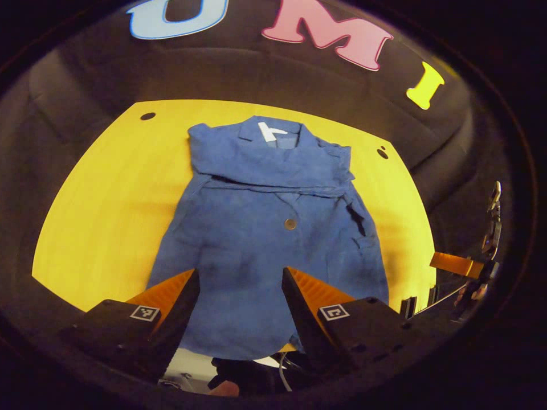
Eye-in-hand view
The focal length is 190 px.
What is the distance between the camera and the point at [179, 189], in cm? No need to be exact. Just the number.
30
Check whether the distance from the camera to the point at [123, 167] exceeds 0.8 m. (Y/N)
N
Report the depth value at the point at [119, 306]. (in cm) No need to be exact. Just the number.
5
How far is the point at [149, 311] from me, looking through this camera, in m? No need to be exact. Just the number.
0.06
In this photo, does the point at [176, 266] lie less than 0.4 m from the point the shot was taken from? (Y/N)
Y
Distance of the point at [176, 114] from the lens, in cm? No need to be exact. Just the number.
44
